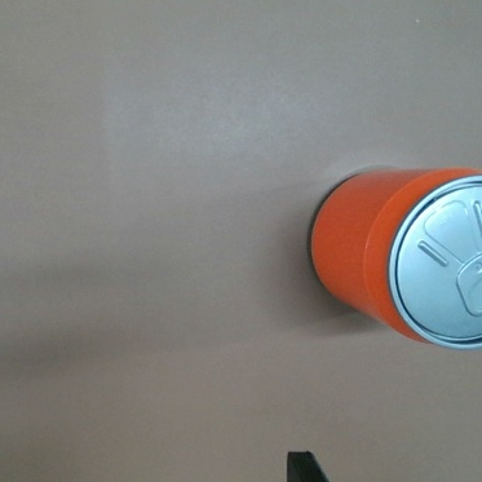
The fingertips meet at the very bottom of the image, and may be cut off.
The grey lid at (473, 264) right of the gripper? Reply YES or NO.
YES

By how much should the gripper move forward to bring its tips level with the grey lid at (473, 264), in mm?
304

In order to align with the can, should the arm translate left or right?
right

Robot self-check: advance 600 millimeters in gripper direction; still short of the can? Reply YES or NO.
NO

